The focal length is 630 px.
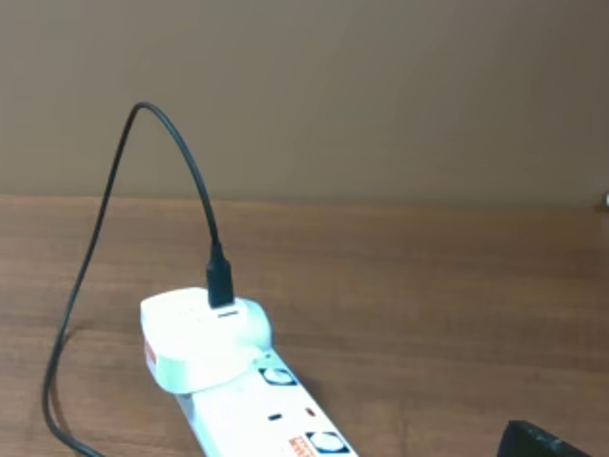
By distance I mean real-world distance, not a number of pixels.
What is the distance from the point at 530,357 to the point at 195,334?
227mm

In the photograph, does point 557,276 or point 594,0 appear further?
point 594,0

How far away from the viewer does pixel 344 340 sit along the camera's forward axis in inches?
17.21

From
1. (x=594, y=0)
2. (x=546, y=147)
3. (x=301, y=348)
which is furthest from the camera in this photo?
(x=546, y=147)

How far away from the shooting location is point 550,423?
38.1 cm

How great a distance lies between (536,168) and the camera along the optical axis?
0.65 m

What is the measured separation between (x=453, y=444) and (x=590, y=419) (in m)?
0.08

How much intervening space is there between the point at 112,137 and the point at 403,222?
295 mm

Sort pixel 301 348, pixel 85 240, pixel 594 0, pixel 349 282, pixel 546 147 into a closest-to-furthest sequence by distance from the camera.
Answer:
pixel 301 348, pixel 349 282, pixel 85 240, pixel 594 0, pixel 546 147

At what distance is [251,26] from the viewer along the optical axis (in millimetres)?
568

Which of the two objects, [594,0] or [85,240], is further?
[594,0]

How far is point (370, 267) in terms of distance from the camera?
0.53 metres

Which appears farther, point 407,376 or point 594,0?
point 594,0

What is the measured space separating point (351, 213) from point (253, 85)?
0.15 m

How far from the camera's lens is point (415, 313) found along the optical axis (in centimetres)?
47.4

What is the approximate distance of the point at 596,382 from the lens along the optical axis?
417 millimetres

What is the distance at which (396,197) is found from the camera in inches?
25.81

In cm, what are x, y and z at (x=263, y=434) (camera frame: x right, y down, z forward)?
(-2.1, 10.3, 31.5)

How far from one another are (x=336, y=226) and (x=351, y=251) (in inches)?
1.90

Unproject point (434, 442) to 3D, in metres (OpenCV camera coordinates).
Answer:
(0.069, 0.116, 0.357)

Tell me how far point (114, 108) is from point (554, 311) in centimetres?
41.8

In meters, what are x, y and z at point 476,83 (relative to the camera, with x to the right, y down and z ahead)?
(0.154, -0.133, 0.606)

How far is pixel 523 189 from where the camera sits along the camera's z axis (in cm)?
65.8
